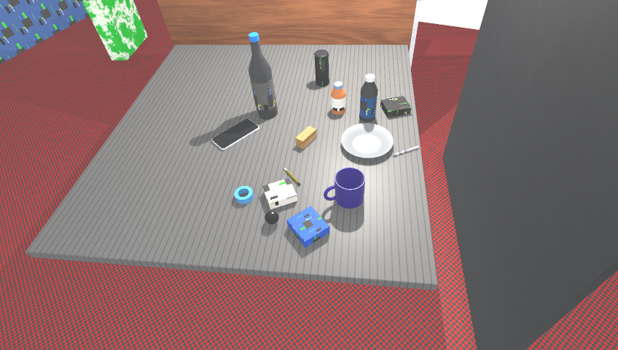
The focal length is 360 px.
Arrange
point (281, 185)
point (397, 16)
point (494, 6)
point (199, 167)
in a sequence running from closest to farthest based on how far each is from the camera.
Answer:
point (281, 185) < point (199, 167) < point (494, 6) < point (397, 16)

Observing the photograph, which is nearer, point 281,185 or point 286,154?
point 281,185

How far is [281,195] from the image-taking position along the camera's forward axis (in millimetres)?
1035

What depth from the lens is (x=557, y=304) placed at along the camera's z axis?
87.0cm

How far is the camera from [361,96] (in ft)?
3.98

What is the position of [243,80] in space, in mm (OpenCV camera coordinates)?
(-268, -387, 1497)

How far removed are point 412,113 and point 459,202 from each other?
25.65 inches

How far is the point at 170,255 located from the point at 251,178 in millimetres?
322

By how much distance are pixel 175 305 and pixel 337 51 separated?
1.32m

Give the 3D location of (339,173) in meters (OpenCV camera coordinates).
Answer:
(0.087, -0.003, 1.021)

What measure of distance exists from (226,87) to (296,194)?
2.198 ft

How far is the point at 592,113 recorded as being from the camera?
77.2 cm

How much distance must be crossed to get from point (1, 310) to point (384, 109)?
1.87m

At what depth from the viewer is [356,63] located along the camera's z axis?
1533 millimetres

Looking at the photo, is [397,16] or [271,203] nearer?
[271,203]

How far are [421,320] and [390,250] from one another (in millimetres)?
732

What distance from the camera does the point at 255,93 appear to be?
1243mm

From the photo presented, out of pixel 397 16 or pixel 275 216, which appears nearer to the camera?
pixel 275 216

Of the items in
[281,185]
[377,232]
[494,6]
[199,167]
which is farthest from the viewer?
[494,6]

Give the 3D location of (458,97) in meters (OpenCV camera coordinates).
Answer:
(1.010, -0.524, 2.460)

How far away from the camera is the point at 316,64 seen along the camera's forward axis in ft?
4.47

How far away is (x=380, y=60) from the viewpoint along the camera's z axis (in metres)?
1.53

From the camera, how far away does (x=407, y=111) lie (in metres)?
1.28
